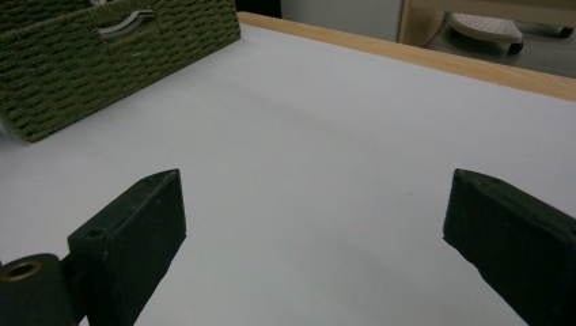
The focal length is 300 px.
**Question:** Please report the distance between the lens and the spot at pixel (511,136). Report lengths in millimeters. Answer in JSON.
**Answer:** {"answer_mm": 296}

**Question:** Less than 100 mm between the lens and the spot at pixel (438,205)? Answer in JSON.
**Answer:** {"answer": false}

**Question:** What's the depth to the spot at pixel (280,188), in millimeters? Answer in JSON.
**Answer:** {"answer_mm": 283}

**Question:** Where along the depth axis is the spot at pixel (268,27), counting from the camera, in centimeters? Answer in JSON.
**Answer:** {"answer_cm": 60.1}

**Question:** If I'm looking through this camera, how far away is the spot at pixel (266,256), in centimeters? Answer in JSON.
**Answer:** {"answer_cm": 23.4}

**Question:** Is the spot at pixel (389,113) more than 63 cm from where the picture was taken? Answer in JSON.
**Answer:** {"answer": false}

